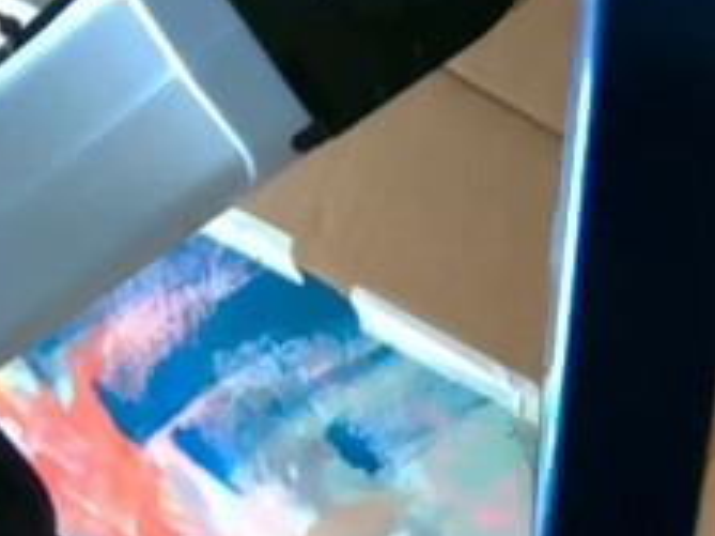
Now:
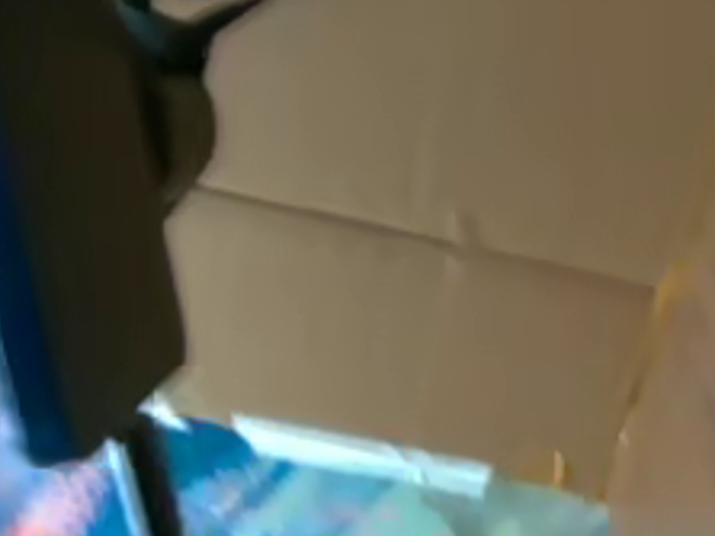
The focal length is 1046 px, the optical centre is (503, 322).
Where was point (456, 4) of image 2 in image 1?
out of view
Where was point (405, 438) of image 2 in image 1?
[518, 362]
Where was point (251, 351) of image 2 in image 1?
[394, 226]
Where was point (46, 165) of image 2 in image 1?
moved
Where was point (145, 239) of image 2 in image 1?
moved
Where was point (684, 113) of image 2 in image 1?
out of view
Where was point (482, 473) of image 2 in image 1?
hidden
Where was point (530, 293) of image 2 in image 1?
hidden
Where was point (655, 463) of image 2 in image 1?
out of view
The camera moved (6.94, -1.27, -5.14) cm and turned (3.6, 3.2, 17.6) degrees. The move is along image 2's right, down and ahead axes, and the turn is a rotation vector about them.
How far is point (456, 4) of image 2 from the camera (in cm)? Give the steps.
Match in image 1: out of view, so can't triangulate
Depth ≈ 75.1 cm
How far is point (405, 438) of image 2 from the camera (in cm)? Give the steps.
Match in image 1: (518, 362)
Lens distortion: small
Without the rotation = (518, 362) rotated by (-3.6, -3.2, -17.6) degrees = (482, 430)
Shift in x = 482 - 405 = 77 px
Pixels from centre = 482 - 503 = -21 px
Depth = (focal length * move right - pixels from centre * move ahead) / shift = (1046 * 6.94 - (-21) * (-5.14)) / 77 = (7259.24 - 107.94) / 77 = 7151.3 / 77 = 92.9 cm
